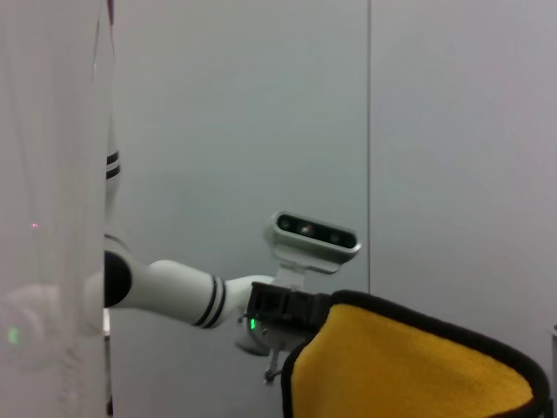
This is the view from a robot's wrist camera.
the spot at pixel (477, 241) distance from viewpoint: 82.6 centimetres
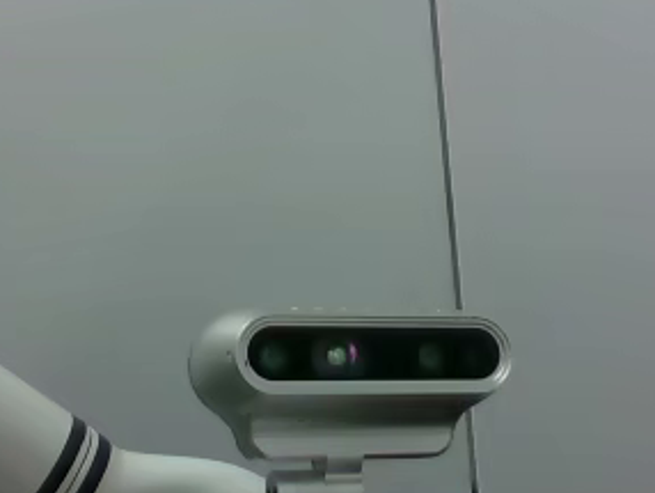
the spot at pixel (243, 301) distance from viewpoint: 73.1 centimetres
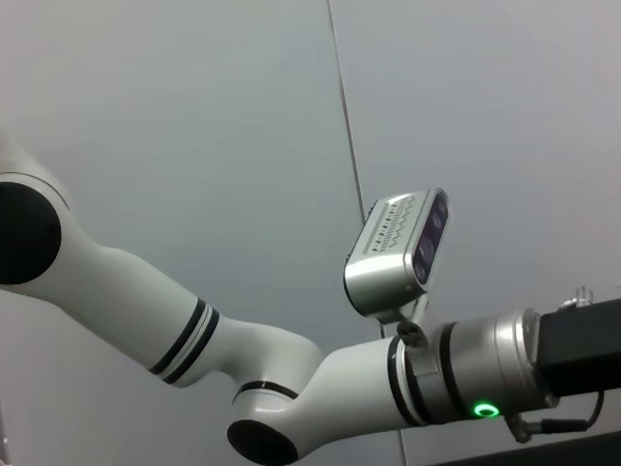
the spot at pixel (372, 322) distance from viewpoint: 74.0 centimetres
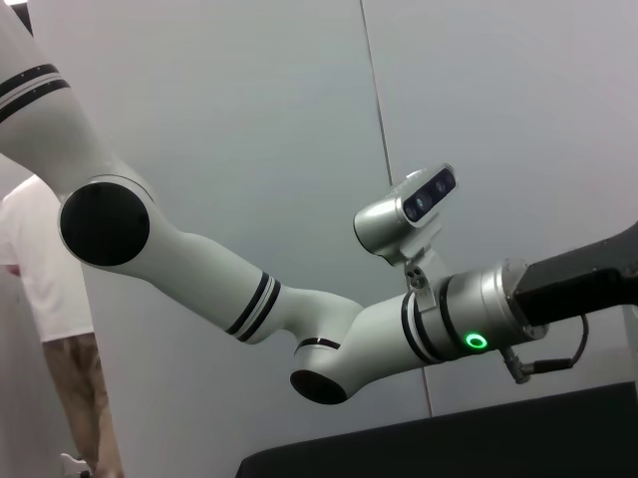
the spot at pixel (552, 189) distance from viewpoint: 75.0 centimetres
